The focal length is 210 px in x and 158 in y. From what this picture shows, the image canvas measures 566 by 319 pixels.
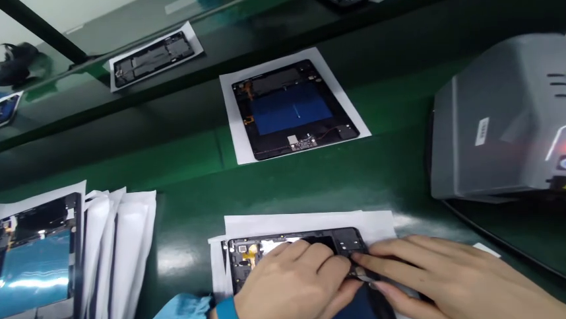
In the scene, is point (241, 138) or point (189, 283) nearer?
point (189, 283)

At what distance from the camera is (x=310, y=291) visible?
17.2cm

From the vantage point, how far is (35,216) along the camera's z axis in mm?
249

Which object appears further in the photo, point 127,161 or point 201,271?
point 127,161

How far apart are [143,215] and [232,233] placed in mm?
156

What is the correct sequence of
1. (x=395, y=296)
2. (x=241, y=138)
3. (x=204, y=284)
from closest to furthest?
1. (x=395, y=296)
2. (x=204, y=284)
3. (x=241, y=138)

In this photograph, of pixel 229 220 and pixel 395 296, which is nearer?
pixel 395 296

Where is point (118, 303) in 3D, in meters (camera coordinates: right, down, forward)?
(-0.199, 0.235, 0.207)

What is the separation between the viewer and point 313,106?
1.246 feet

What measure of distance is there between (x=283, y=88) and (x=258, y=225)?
1.035 feet

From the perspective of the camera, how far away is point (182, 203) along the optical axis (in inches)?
12.28

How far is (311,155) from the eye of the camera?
32.9cm

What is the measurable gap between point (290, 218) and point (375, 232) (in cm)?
9.5

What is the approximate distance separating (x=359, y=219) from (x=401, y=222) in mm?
42

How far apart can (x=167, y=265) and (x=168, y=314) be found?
3.92 inches

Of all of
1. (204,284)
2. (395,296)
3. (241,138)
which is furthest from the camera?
(241,138)

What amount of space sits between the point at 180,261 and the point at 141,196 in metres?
0.149

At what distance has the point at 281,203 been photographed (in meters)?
0.290

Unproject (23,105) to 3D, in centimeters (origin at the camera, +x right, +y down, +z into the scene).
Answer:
(-99.4, -28.5, 66.1)

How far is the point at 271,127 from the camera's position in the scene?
0.367 meters

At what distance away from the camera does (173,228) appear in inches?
11.49

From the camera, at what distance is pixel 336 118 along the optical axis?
359mm

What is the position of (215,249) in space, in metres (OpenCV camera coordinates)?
(-0.089, 0.160, 0.262)
